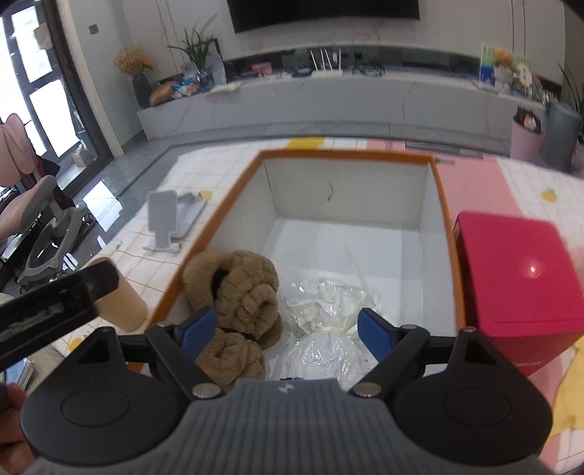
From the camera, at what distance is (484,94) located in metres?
1.12

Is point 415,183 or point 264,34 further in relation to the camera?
point 264,34

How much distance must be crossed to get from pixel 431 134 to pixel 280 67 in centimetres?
113.3

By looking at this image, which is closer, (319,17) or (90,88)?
(319,17)

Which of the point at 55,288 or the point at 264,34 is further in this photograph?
the point at 264,34

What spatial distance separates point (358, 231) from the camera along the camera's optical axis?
1.190ft

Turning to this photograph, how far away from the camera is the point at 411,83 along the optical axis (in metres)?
1.27

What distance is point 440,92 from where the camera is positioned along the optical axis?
1.24 meters

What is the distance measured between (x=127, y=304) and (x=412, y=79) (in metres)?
1.72

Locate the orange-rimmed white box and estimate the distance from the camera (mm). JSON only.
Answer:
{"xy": [346, 155], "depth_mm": 305}

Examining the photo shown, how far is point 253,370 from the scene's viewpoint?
0.22m

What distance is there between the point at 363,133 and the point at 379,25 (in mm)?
787

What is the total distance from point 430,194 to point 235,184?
21.2cm

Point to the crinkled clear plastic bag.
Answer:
(321, 329)

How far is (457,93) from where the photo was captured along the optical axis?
3.924 feet

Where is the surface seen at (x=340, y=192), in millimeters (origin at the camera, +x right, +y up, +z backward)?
(67, 70, -344)

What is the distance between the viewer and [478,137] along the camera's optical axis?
4.295ft

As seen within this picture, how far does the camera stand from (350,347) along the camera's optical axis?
0.690ft

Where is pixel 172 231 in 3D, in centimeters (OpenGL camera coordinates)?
(-17.8, 2.2, -39.1)
